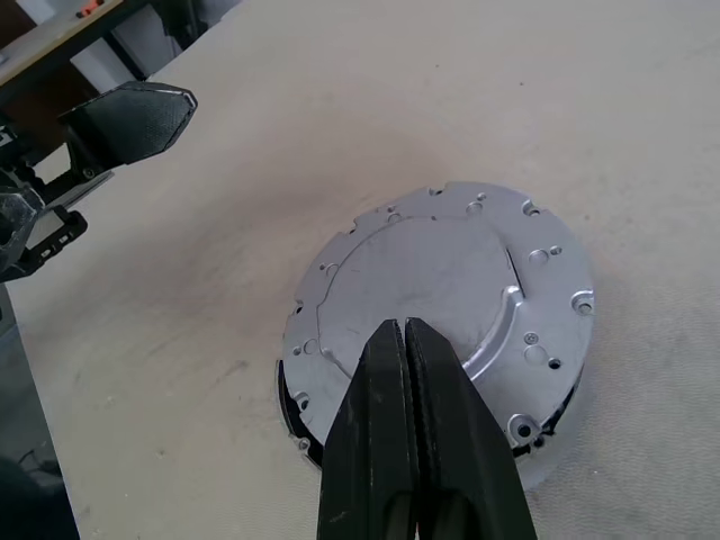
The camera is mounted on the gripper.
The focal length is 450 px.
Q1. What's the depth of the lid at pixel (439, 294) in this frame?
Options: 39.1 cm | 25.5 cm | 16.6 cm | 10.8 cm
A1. 10.8 cm

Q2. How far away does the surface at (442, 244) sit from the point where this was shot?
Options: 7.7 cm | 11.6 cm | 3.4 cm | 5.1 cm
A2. 11.6 cm

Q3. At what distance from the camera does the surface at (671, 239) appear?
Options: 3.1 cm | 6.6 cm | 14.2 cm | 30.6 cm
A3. 14.2 cm

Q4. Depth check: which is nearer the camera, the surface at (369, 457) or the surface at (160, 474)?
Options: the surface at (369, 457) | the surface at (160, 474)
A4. the surface at (369, 457)

